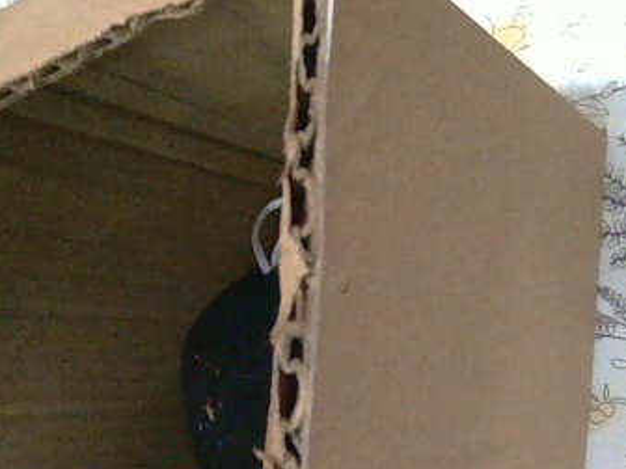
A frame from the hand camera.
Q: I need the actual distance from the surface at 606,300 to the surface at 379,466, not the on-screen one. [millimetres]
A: 145
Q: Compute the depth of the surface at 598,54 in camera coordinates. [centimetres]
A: 25.8
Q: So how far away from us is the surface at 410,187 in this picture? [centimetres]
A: 13.9
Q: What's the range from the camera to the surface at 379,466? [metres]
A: 0.126
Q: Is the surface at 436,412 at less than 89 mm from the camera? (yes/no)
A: No.
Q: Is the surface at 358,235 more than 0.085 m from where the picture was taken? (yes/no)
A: Yes.
